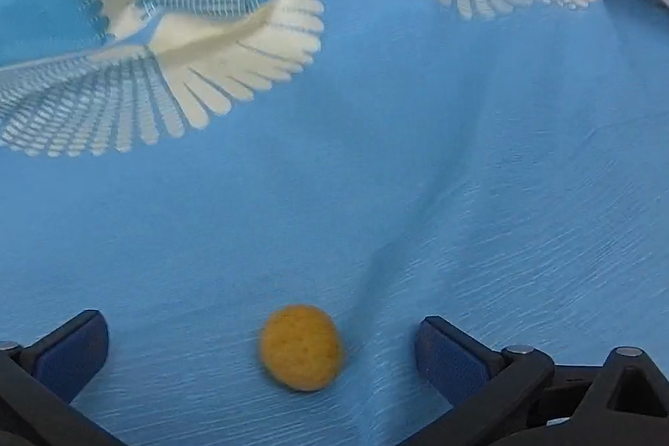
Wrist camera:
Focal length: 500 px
The true width of the small yellow fruit at pixel (302, 354) is 2.5 cm.
Along the camera's viewing axis, the small yellow fruit at pixel (302, 354) is 14.4 cm out.
